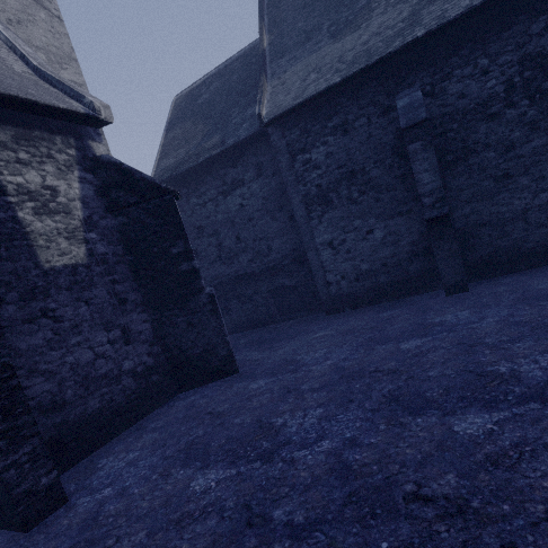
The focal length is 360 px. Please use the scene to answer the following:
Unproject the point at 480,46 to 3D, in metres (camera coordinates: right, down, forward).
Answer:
(5.44, -5.89, 10.06)

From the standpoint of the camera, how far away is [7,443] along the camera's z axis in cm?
469

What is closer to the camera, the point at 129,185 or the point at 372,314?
the point at 129,185

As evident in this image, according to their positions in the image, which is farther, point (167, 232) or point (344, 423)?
point (167, 232)

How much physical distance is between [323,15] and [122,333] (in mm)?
12459

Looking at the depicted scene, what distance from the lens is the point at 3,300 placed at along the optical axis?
6315 millimetres

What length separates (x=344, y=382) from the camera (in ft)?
20.6

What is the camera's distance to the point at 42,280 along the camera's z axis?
6990 mm

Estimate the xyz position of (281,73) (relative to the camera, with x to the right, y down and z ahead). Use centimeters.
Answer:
(27, -694, 1340)

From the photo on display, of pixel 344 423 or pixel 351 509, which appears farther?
pixel 344 423

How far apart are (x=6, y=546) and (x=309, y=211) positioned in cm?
1114

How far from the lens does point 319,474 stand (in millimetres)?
3857

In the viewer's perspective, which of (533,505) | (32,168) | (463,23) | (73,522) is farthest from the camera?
(463,23)

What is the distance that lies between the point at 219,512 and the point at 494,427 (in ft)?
10.2

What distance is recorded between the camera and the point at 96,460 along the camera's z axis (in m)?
6.33

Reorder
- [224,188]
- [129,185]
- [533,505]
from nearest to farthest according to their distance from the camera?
[533,505], [129,185], [224,188]

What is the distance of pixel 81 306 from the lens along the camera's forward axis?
7510 millimetres

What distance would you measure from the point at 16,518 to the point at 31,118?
741 centimetres

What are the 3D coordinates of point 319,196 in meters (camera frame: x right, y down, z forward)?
(1.55, -2.55, 12.53)

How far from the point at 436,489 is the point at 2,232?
7.79m

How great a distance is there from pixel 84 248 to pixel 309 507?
23.1ft

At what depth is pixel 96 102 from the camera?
28.8 ft

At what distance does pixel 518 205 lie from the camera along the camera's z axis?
10151 millimetres
